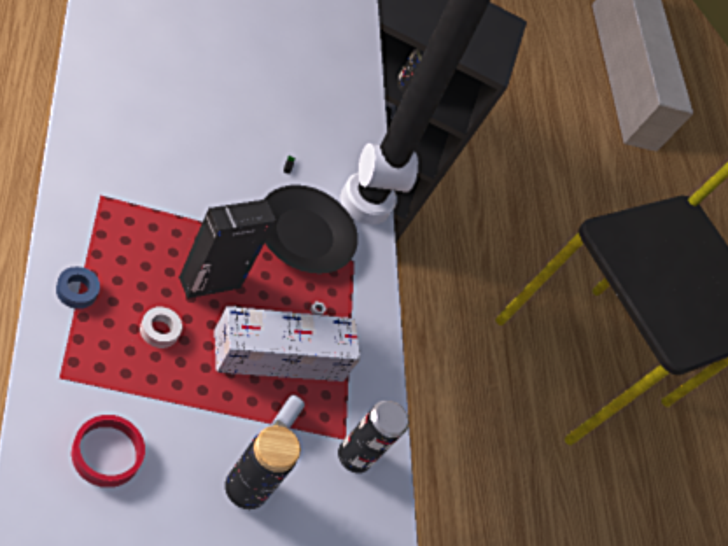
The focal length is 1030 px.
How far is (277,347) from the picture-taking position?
55.25 inches

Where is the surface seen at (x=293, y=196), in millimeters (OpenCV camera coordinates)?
(-113, -121, 1637)

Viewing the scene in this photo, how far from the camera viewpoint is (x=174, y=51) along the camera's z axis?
1.728 metres

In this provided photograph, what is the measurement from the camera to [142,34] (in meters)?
1.722

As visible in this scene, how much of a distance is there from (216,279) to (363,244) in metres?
0.294

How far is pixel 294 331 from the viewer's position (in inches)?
56.24

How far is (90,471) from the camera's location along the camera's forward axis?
1.256m

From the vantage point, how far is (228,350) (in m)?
1.379

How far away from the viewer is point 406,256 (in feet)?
9.537

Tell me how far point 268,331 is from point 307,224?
0.885 feet

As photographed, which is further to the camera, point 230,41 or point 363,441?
point 230,41

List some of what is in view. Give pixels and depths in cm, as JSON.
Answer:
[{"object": "box", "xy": [226, 247], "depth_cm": 138.8}, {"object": "plate", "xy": [310, 230], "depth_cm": 162.4}]

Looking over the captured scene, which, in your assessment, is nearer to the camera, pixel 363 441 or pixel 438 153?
pixel 363 441

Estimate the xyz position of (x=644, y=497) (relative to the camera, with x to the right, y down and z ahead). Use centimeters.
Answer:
(74.6, 59.9, 276.3)

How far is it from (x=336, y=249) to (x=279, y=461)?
47.5cm

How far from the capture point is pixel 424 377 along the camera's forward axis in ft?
8.870

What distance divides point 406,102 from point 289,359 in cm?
41.9
